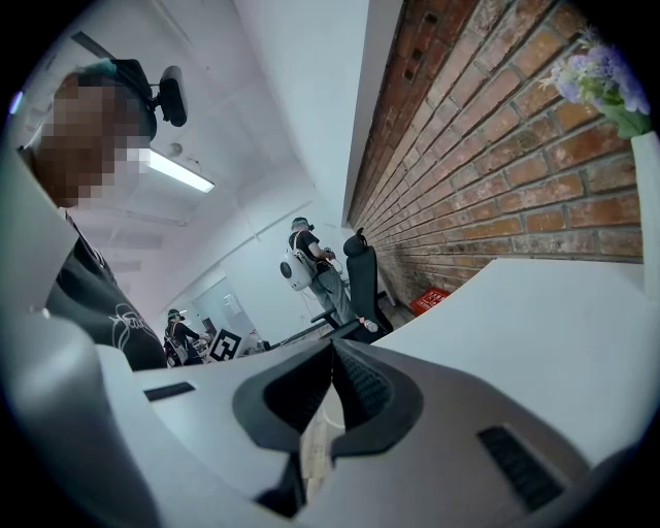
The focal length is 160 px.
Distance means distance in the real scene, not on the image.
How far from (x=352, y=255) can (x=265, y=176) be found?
272.2 centimetres

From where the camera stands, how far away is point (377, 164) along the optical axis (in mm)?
794

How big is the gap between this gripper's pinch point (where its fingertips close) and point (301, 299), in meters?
2.92

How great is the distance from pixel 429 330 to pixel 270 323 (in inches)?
124.40

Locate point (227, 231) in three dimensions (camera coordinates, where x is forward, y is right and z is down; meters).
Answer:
(2.837, -2.139, -0.633)

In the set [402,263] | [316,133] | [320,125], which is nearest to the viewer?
[320,125]

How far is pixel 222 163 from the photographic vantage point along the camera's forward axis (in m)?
2.05

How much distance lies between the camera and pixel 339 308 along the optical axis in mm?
1636

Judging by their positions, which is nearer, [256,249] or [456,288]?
[456,288]

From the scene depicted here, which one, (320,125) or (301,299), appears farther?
(301,299)

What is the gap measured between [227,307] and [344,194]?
3.35m

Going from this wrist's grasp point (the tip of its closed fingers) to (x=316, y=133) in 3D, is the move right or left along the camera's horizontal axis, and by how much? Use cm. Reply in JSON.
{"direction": "left", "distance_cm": 10.7}

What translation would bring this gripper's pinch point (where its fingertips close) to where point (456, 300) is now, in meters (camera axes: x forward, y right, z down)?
(0.245, 0.348, 0.052)

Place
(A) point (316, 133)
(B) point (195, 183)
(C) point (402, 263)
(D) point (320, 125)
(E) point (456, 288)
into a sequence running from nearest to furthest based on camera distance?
(E) point (456, 288) < (D) point (320, 125) < (A) point (316, 133) < (C) point (402, 263) < (B) point (195, 183)

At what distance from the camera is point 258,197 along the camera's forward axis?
2.82 meters

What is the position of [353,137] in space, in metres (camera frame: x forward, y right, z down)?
(0.596, 0.100, -0.568)

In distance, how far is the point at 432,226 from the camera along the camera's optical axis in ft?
2.12

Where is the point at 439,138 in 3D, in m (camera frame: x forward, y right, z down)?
(0.353, 0.341, -0.389)

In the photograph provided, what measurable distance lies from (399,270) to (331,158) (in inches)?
44.90

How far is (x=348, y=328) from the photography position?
0.85 meters

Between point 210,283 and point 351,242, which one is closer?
point 351,242

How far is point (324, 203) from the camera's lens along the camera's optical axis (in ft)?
9.27

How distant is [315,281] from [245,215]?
2.22 m

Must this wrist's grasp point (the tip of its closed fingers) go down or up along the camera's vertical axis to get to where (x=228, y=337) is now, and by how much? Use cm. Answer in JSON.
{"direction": "down", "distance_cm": 6.9}

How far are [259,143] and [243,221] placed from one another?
4.841 feet

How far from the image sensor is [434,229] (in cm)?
64.4

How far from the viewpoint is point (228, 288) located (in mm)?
2961
